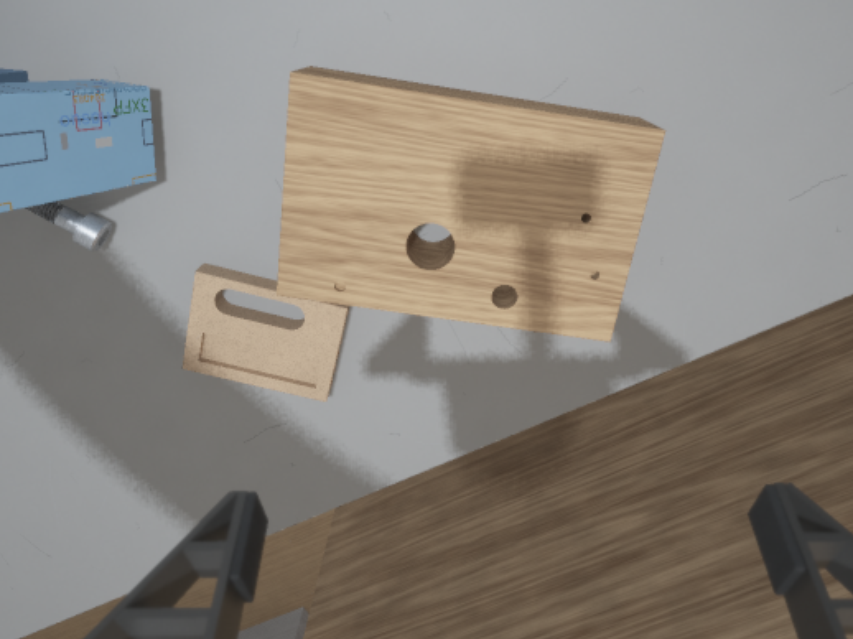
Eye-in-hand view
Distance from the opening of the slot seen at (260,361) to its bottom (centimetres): 0.5
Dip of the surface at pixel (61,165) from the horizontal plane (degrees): 66
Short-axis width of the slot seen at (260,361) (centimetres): 1.9
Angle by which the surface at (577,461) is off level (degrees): 90
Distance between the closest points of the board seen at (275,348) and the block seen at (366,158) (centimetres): 1.2
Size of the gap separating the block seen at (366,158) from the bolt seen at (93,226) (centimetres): 10.1
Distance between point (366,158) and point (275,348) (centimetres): 13.4
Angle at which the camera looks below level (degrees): 66
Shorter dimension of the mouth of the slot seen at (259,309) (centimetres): 1.6
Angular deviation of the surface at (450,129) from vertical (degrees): 90
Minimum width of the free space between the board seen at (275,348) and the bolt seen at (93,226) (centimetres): 5.2
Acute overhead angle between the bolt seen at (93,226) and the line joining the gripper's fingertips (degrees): 32
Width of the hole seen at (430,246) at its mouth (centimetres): 2.4
